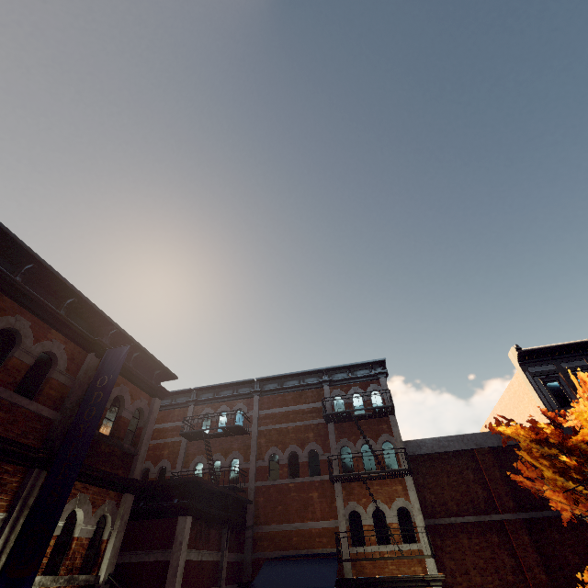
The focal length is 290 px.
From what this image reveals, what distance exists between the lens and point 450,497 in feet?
44.9

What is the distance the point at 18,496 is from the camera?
19.2 ft

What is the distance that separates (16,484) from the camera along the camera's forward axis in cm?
593

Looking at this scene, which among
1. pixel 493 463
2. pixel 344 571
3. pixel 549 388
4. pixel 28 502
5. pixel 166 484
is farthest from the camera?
pixel 549 388

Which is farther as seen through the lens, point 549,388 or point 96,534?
point 549,388

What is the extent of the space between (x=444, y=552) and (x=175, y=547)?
11231 millimetres

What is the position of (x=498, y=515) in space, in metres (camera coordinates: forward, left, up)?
(12.66, -8.81, -9.56)

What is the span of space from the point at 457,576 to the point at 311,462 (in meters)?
7.06

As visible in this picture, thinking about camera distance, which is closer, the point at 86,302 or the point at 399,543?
the point at 86,302

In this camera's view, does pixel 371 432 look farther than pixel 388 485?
Yes

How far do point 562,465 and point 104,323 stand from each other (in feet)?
43.9

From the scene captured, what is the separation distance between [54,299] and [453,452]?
17706mm

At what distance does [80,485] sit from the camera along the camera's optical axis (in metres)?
7.18

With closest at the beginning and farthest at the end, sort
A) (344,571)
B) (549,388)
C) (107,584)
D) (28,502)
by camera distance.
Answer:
(28,502) → (107,584) → (344,571) → (549,388)

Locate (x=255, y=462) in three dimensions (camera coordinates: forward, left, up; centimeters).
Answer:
(1434, 186, -822)

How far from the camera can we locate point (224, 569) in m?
10.5

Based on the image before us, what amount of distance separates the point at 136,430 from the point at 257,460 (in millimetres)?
7118

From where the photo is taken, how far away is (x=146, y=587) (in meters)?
8.28

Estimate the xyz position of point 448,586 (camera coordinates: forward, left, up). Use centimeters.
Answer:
(1186, -624, -1180)

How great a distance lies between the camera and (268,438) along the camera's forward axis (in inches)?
592

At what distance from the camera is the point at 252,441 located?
49.2ft

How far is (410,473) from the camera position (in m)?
12.1

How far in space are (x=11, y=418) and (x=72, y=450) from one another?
4.41 feet
